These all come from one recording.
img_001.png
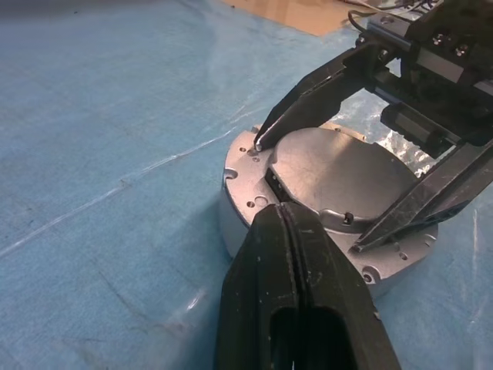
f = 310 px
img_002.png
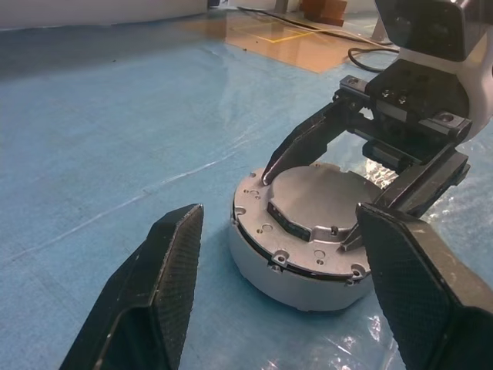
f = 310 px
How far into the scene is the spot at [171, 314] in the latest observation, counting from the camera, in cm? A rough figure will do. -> 7 cm
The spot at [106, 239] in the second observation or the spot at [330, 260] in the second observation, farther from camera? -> The spot at [106, 239] in the second observation
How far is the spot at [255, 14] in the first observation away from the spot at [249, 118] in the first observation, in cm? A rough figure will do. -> 33 cm
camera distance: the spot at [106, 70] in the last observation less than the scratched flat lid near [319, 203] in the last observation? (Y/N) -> N
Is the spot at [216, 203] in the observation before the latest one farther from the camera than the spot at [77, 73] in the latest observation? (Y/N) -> N
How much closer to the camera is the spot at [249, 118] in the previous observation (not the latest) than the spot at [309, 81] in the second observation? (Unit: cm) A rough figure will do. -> 24 cm
